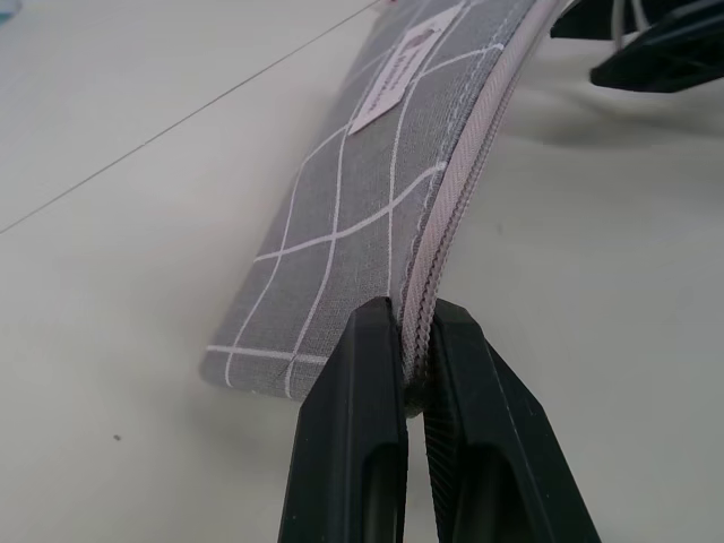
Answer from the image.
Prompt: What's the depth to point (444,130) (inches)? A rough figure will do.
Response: 4

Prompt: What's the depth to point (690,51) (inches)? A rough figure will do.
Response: 7

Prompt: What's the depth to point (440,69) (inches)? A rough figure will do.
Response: 5

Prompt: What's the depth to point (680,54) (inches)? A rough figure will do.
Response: 7

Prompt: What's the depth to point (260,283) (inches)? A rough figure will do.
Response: 7

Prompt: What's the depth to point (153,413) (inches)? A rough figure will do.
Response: 7

